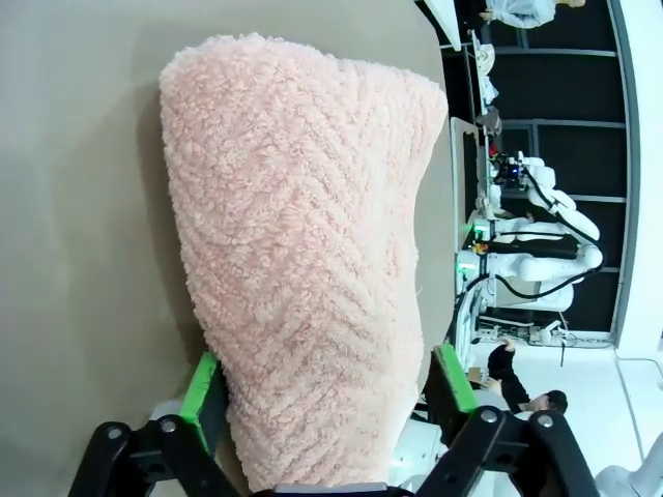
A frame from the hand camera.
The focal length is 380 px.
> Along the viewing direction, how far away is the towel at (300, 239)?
11.5 centimeters.
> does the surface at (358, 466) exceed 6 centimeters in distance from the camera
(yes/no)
Yes.
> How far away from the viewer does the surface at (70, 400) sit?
9.5 centimeters.
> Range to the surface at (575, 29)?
320.6 centimeters.
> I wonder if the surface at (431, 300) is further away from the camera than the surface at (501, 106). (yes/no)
No.
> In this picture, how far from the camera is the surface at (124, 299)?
11.7 centimeters.
